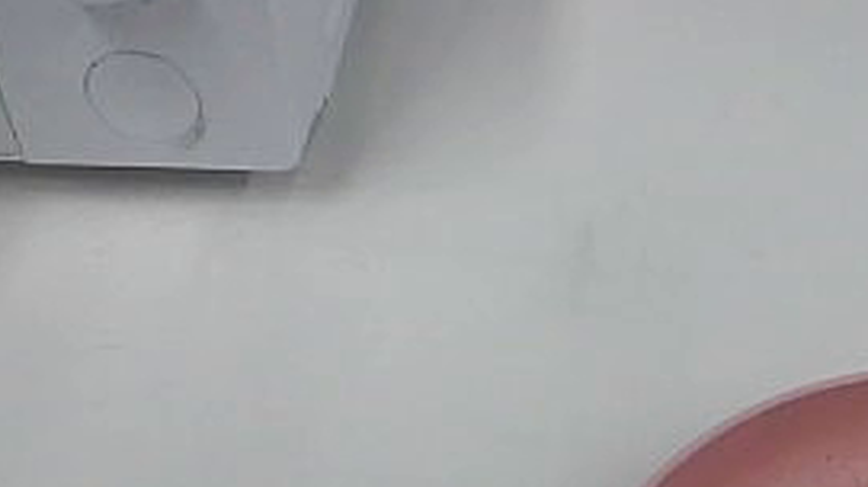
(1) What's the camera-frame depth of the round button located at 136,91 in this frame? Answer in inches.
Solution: About 20.0 inches from the camera.
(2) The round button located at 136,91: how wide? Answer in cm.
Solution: 3.5 centimetres
